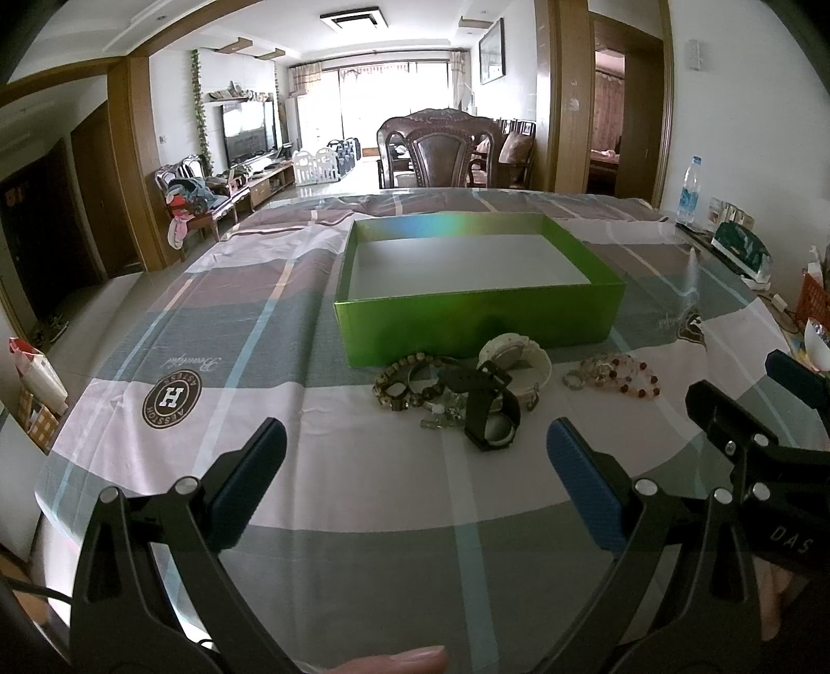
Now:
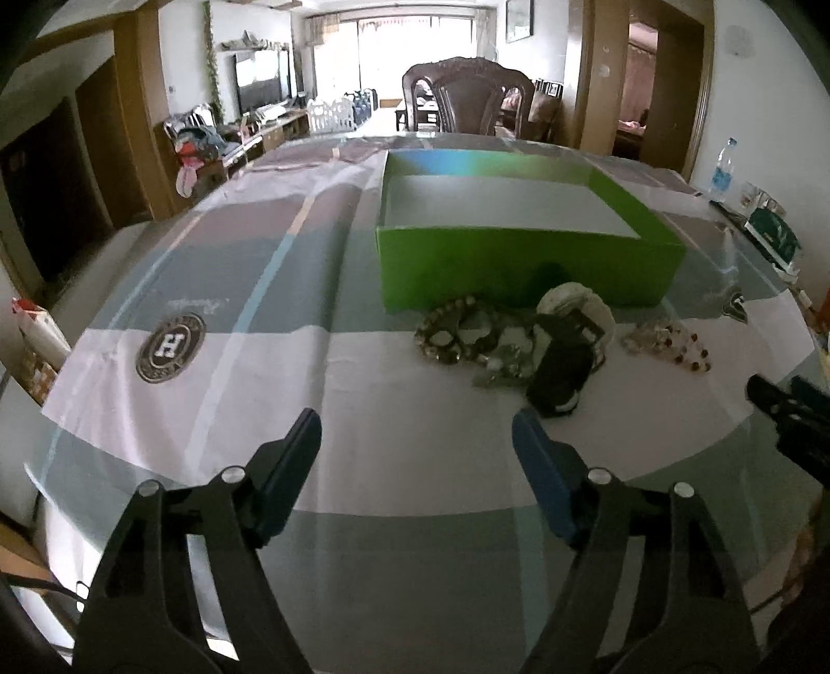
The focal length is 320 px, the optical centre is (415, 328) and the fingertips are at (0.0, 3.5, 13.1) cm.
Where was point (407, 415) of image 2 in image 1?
[366, 452]
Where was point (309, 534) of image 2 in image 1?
[287, 547]
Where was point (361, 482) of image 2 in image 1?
[329, 506]
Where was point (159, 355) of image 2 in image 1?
[162, 405]
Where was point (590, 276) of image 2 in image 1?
[535, 322]
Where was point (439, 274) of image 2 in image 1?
[395, 333]
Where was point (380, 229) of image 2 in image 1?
[339, 303]
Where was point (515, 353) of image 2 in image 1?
[456, 399]
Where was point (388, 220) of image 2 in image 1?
[352, 289]
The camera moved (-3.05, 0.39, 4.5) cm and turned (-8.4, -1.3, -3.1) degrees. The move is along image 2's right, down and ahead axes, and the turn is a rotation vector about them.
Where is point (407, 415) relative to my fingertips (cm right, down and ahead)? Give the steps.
Match in image 1: (366, 452)
Lens distortion: too large to triangulate
Estimated depth ~ 19.2 cm
Right of the camera = (x - centre x) * depth / focal length = (407 - 415) * 19.2 / 320 = -0.5 cm
Down from the camera = (y - centre y) * depth / focal length = (415 - 328) * 19.2 / 320 = 5.2 cm
From the fingertips = (right, down, depth) - fingertips = (-0.5, 5.2, 19.2) - (0.0, 3.5, 13.1) = (-0.5, 1.7, 6.1) cm
Would the fingertips close on that exact spot? no
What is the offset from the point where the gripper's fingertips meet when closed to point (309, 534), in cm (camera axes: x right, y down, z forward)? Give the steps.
Match in image 1: (287, 547)
Lens distortion: too large to triangulate
Estimated depth ~ 13.8 cm
Right of the camera ~ -5.6 cm
Down from the camera ~ 11.0 cm
From the fingertips = (right, down, depth) - fingertips = (-5.6, 11.0, 13.8) - (0.0, 3.5, 13.1) = (-5.6, 7.5, 0.7) cm
Would the fingertips close on that exact spot? no
